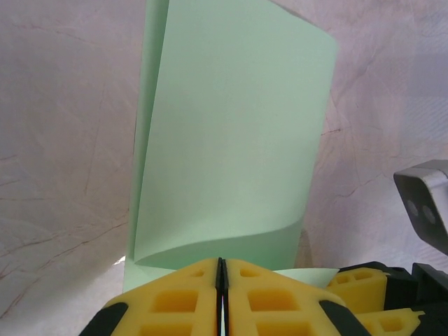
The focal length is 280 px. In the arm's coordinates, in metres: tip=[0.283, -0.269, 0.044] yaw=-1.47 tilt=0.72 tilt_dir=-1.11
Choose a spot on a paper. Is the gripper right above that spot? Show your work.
Paper: at (231, 140)
Going straight down, the gripper lands at: (181, 244)
Offset right in the picture ≈ 0.025 m
Offset up in the picture ≈ 0.041 m
Picture right, in the arm's axes = (cos(yaw), sin(yaw)) = (cos(-1.47), sin(-1.47)) = (0.101, -0.995)
Picture up, in the arm's axes = (-sin(yaw), cos(yaw)) = (0.995, 0.101)
Move = offset right × picture right + offset up × picture up = 0.025 × (0.101, -0.995) + 0.041 × (0.995, 0.101) = (0.043, -0.021) m
Goal = tip + move = (0.283, -0.269) + (0.043, -0.021) = (0.326, -0.290) m
Length of the move = √(0.043² + (-0.021)²) = 0.048 m
Lined up (within 0.02 m)? 0.048 ≥ 0.02, so no
